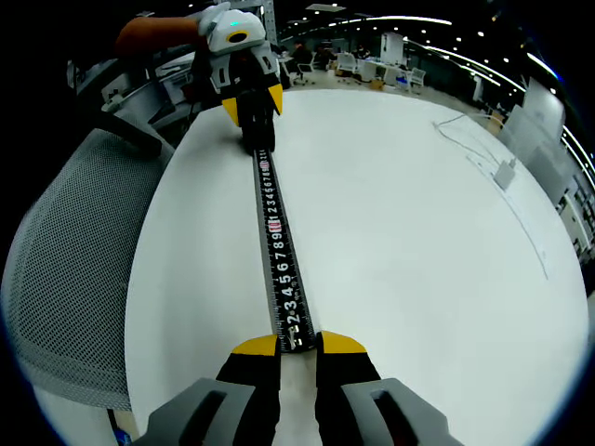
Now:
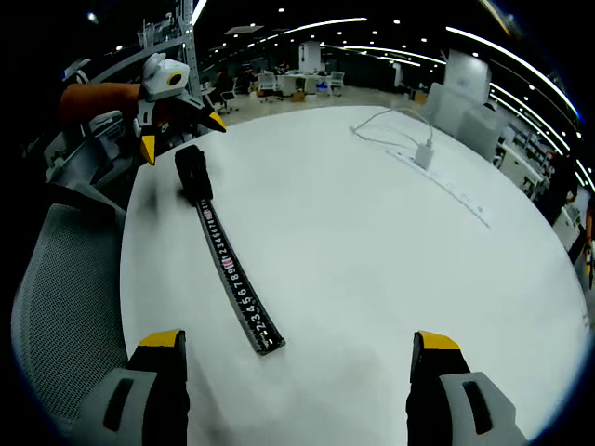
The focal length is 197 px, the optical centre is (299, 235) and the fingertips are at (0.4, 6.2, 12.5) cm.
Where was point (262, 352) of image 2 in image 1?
[285, 352]
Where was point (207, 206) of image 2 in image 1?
[266, 157]
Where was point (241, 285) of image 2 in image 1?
[283, 258]
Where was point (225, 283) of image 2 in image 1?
[264, 248]
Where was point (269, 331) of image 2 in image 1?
[302, 328]
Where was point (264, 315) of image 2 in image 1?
[302, 304]
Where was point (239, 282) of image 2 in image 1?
[282, 254]
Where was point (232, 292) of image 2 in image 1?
[271, 262]
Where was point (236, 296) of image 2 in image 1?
[274, 270]
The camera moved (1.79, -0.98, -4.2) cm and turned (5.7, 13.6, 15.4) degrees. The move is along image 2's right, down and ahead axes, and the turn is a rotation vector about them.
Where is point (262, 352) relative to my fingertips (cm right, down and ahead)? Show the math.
Same point in image 1: (285, 352)
Lens distortion: too large to triangulate
Depth: about 14.3 cm
Right of the camera: about -3.1 cm
Down from the camera: about 9.8 cm
Offset = (right, down, depth) - fingertips = (-3.1, 9.8, 14.3) - (0.4, 6.2, 12.5) = (-3.5, 3.6, 1.8) cm
Between the fingers? no
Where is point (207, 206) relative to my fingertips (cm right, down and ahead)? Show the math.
Same point in image 1: (266, 157)
Lens distortion: too large to triangulate
Depth: about 26.0 cm
Right of the camera: about -13.3 cm
Down from the camera: about -4.2 cm
Offset = (right, down, depth) - fingertips = (-13.3, -4.2, 26.0) - (0.4, 6.2, 12.5) = (-13.7, -10.4, 13.5) cm
Between the fingers? no
